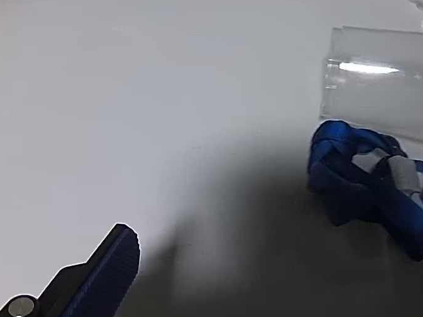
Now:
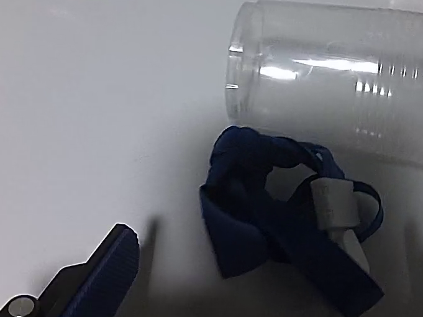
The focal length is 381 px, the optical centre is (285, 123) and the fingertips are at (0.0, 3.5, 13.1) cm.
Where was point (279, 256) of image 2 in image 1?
[372, 212]
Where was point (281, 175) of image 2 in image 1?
[363, 156]
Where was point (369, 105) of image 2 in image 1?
[415, 105]
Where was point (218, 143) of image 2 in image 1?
[318, 132]
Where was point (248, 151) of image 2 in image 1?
[341, 138]
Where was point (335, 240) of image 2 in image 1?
[409, 198]
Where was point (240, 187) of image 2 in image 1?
[338, 162]
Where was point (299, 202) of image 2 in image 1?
[381, 171]
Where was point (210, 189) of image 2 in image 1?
[320, 164]
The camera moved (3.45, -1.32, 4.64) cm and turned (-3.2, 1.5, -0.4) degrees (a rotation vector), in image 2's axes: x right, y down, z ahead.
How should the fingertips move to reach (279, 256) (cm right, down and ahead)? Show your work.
Same point in image 1: (372, 212)
Lens distortion: small
Without the rotation = (372, 212) rotated by (3.2, -1.5, 0.4) degrees = (360, 190)
Parallax in x = 360 − 279 = 81 px
Pixels from centre = 360 − 285 = 75 px
Depth = (focal length × move right − pixels from centre × move ahead) ÷ parallax = (381 × 3.45 − 75 × 4.64) ÷ 81 = (1314.45 − 348) ÷ 81 = 966.45 ÷ 81 = 11.9 cm
Right of the camera = (x − centre x) × depth ÷ focal length = (279 − 285) × 11.9 ÷ 381 = -0.2 cm
Down from the camera = (y − centre y) × depth ÷ focal length = (256 − 123) × 11.9 ÷ 381 = 4.2 cm
Offset = (right, down, depth) − fingertips = (-0.2, 4.2, 11.9) − (0.0, 3.5, 13.1) = (-0.2, 0.7, -1.2) cm
If I closed now, would that point be between the fingertips? yes
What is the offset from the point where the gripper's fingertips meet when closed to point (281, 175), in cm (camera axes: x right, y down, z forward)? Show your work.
Same point in image 1: (363, 156)
Lens distortion: small
Without the rotation = (363, 156) rotated by (3.2, -1.5, 0.4) degrees = (352, 135)
Parallax in x = 352 − 281 = 71 px
Pixels from centre = 352 − 285 = 67 px
Depth = (focal length × move right − pixels from centre × move ahead) ÷ parallax = (381 × 3.45 − 67 × 4.64) ÷ 71 = (1314.45 − 310.88) ÷ 71 = 1003.57 ÷ 71 = 14.1 cm
Right of the camera = (x − centre x) × depth ÷ focal length = (281 − 285) × 14.1 ÷ 381 = -0.1 cm
Down from the camera = (y − centre y) × depth ÷ focal length = (175 − 123) × 14.1 ÷ 381 = 1.9 cm
Offset = (right, down, depth) − fingertips = (-0.1, 1.9, 14.1) − (0.0, 3.5, 13.1) = (-0.1, -1.6, 1.0) cm
If I closed now, would that point be between the fingertips? maybe
